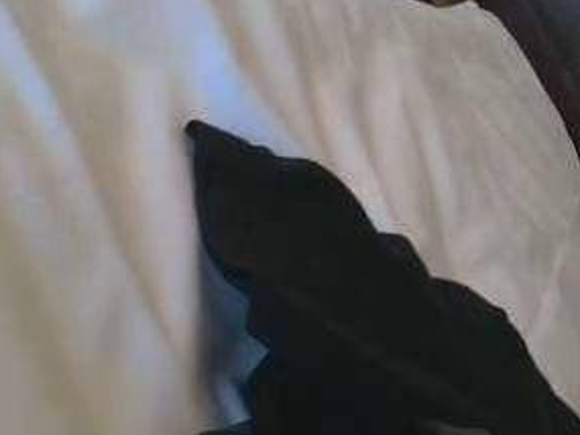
the spot at pixel x=566, y=320 distance from viewpoint (cm) = 57.7
the spot at pixel x=33, y=64 distance from viewpoint (cm) = 19.7
the spot at pixel x=564, y=15 distance from viewpoint (cm) = 283.3
the spot at pixel x=194, y=232 distance from viewpoint (cm) = 22.7
the spot at pixel x=562, y=249 distance from viewpoint (cm) = 73.2
the spot at pixel x=511, y=183 distance from viewpoint (cm) = 69.8
